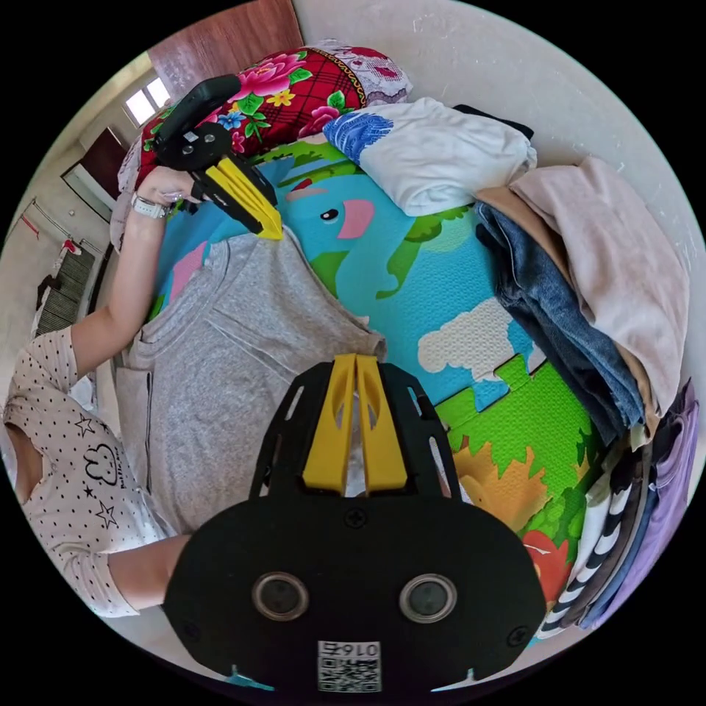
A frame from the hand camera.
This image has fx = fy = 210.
How far does the spot at (x=243, y=369) lie from the point of view of this shot in centimeters? Number only.
Answer: 21.7
Distance from camera to the spot at (x=263, y=320): does it exceed 50 cm? Write 1 for yes and 0 for no.
Answer: 0
What distance is the spot at (x=192, y=485) from the camera at in centimeters? Number only.
Answer: 18.6
Say how far the spot at (x=407, y=359) is from the spot at (x=243, y=369). Give it in centimeters. Number only.
Answer: 18.2
How far does the camera sit from the spot at (x=195, y=440) in centimeters? Number only.
Answer: 20.1
In this photo, does the spot at (x=244, y=483) lie less than 30 cm from the point the shot was taken from? Write 1 for yes and 0 for no.
Answer: 1
